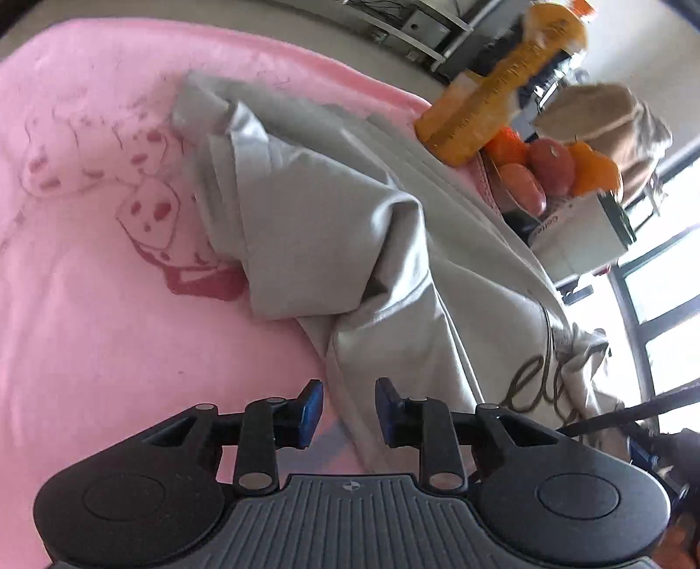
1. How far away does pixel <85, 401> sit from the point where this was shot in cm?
roughly 9.4 cm
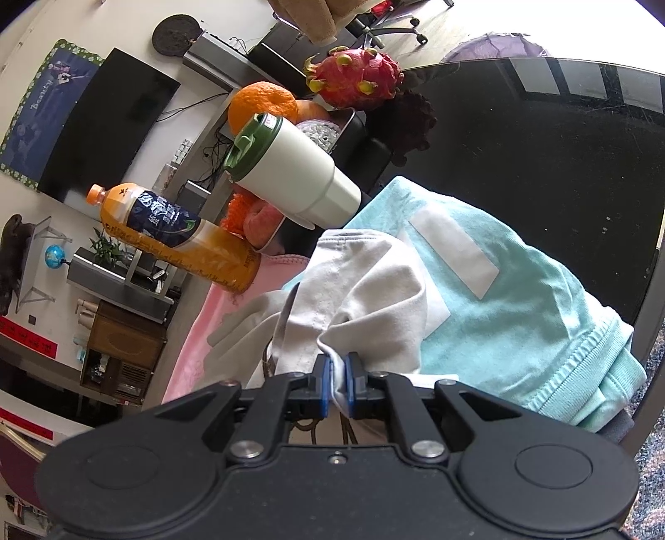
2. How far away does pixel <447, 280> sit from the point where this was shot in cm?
roughly 16.8 cm
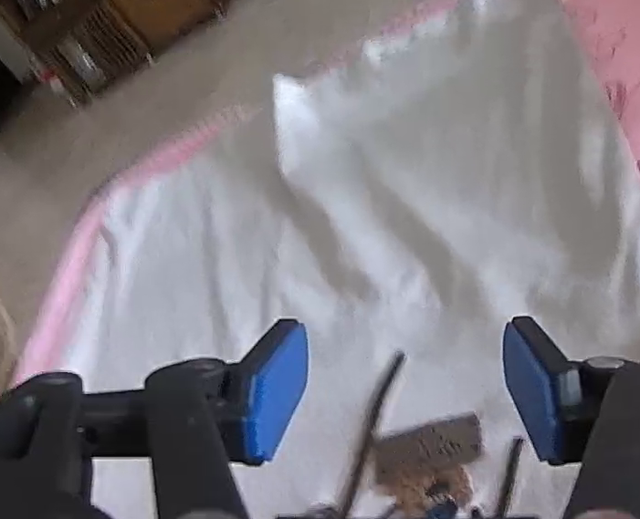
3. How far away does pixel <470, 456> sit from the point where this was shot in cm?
roughly 24.6 cm
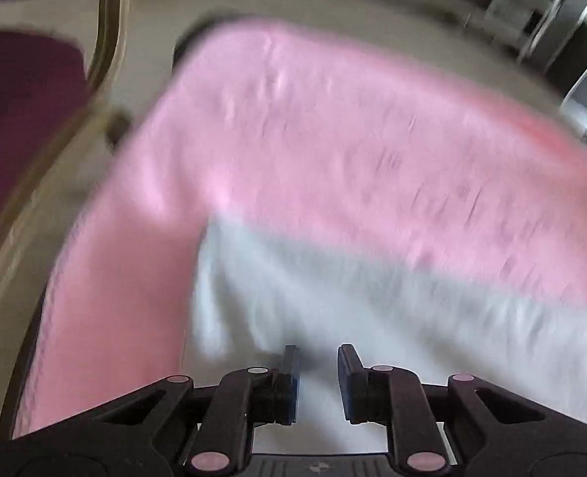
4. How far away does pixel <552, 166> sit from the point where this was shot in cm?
roughly 36.0 cm
